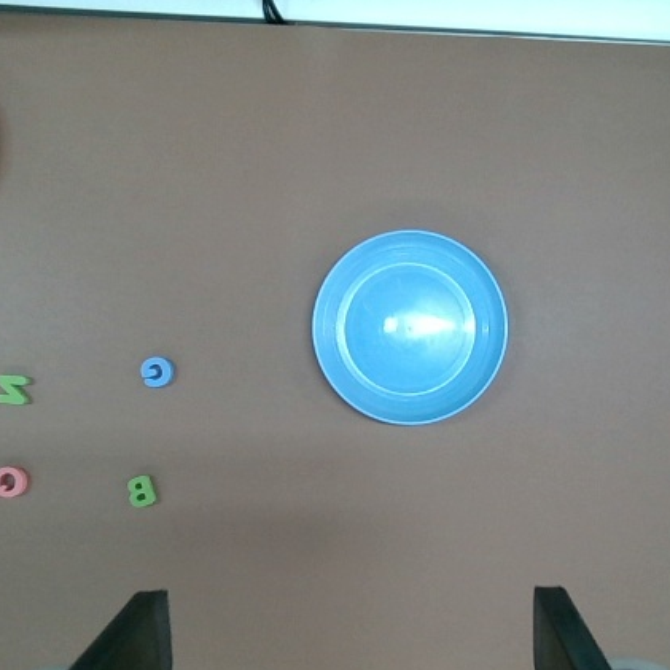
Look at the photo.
camera depth of the blue plate near [411, 320] - 25.4 inches
the blue plate near [411, 320] measured width - 7.8 inches
